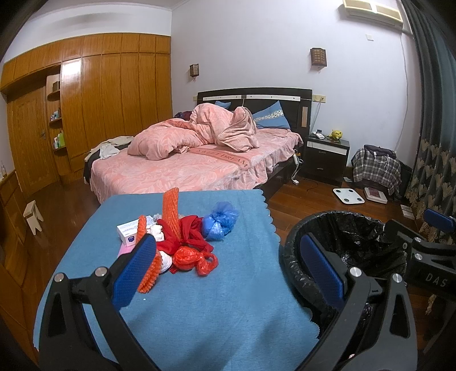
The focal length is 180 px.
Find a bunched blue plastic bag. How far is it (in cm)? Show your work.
Position in the image: (219, 221)
Endpoints: (209, 213), (230, 232)
Size in the image = √((230 - 209)² + (232 - 213)²) = 28 px
Actual size ≈ 6.6 cm
Distance from the camera = focal length · actual size / size in the image = 180 · 6.6 / 28 = 42.4 cm
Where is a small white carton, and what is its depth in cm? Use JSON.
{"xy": [128, 230], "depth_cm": 35.9}
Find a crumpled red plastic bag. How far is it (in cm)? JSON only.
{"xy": [194, 258], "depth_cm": 30.8}
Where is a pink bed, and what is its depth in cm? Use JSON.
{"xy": [176, 168], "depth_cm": 96.6}
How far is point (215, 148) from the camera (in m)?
1.302
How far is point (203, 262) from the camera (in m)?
0.312
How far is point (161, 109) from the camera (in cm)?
324.1
